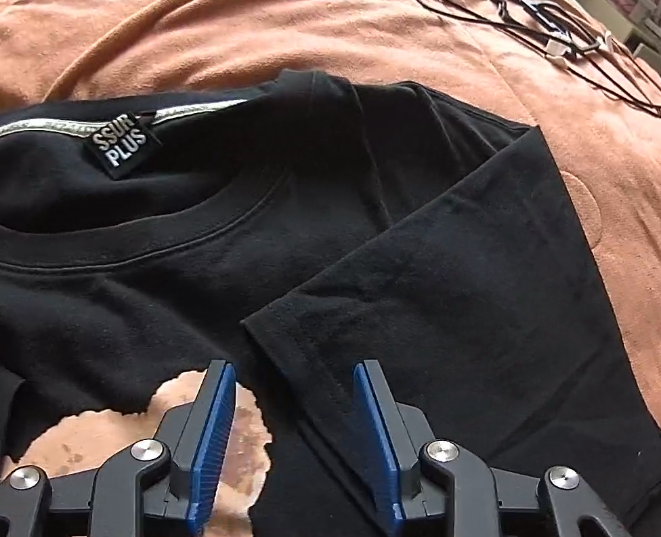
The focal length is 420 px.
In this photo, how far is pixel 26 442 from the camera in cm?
11.5

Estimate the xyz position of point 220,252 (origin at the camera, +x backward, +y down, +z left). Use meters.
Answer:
(-0.164, -0.006, 0.044)

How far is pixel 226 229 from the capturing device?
17.0 cm

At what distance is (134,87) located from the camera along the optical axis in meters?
0.186

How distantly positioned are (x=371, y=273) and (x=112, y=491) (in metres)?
0.136

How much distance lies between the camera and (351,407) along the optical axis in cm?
15.3

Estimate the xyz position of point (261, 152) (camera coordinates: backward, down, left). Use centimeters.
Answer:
(-18.4, -5.3, 3.1)

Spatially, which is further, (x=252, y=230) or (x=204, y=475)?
(x=252, y=230)

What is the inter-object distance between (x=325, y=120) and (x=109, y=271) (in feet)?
0.392

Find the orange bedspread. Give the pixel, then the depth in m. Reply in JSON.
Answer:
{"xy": [219, 17], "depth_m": 0.232}

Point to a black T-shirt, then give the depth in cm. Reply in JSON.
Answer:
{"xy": [125, 281], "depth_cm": 14.9}

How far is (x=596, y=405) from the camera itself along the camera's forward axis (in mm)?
172

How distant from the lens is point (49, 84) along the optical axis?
0.570ft

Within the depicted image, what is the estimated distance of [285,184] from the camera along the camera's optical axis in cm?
18.6

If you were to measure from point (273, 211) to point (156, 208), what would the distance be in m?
0.051

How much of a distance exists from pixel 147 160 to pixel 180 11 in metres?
0.132

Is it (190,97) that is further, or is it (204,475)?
(190,97)

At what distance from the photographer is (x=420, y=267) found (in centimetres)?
18.5

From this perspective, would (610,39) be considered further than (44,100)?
Yes
